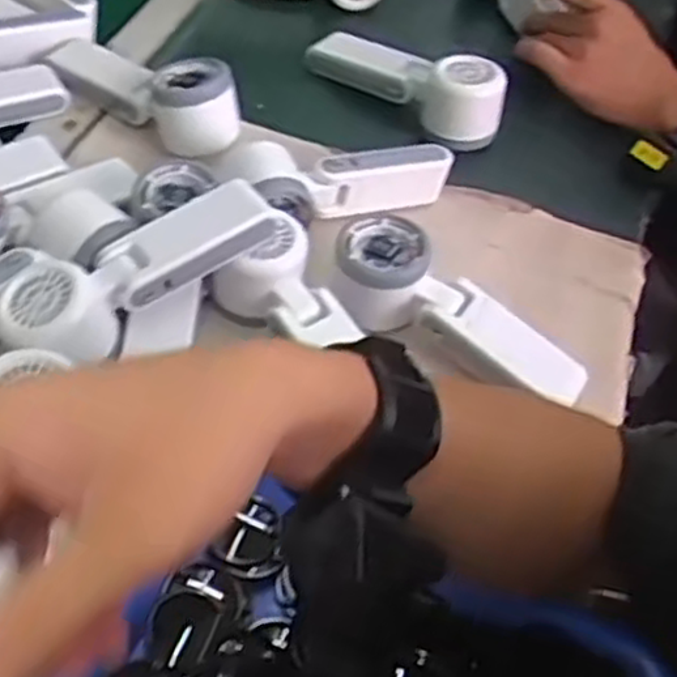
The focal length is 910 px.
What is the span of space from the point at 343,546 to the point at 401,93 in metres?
0.504

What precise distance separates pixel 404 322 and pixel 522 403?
0.571 feet

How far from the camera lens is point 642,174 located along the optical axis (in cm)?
72.9

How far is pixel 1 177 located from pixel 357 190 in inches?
9.53

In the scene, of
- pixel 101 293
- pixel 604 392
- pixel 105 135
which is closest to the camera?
pixel 101 293

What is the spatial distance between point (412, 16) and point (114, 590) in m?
0.732

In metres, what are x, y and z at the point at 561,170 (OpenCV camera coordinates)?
(0.179, -0.136, 0.755)

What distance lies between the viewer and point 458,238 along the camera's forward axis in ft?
2.098

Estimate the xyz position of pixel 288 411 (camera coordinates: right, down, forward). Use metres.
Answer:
(-0.016, 0.022, 0.281)

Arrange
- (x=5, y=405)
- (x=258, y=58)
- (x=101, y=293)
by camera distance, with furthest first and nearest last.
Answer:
(x=258, y=58), (x=101, y=293), (x=5, y=405)

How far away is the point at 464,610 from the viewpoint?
45.2 cm

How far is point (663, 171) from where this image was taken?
72.5 centimetres

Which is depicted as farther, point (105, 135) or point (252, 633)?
point (105, 135)

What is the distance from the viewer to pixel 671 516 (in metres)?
0.387

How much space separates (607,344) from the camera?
0.622 metres

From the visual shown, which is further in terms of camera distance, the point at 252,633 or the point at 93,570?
the point at 252,633

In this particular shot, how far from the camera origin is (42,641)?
8.97 inches

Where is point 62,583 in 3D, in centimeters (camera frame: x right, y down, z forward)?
(-7.3, 6.4, 23.6)

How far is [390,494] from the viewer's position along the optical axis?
32.8 cm

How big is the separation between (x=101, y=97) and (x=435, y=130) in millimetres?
264

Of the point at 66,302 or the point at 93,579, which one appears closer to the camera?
the point at 93,579

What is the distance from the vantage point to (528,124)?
2.467 ft

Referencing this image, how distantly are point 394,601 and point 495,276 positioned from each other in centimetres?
26.4
